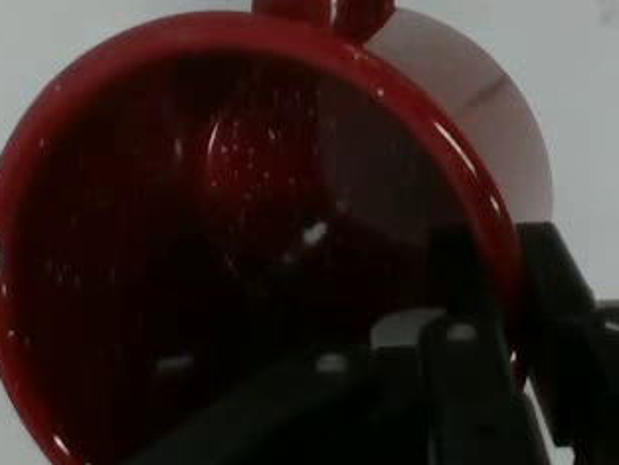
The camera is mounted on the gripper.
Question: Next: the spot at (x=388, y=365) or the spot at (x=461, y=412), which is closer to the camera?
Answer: Weighing the spot at (x=388, y=365) against the spot at (x=461, y=412) for camera distance, the nearer is the spot at (x=461, y=412).

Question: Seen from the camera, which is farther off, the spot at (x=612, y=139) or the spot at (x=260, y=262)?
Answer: Of the spot at (x=612, y=139) and the spot at (x=260, y=262), the one sitting further away is the spot at (x=612, y=139).

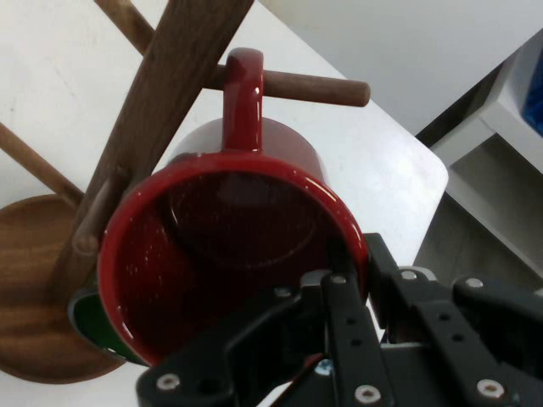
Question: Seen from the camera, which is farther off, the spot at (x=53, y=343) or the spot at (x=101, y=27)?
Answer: Of the spot at (x=53, y=343) and the spot at (x=101, y=27), the one sitting further away is the spot at (x=101, y=27).

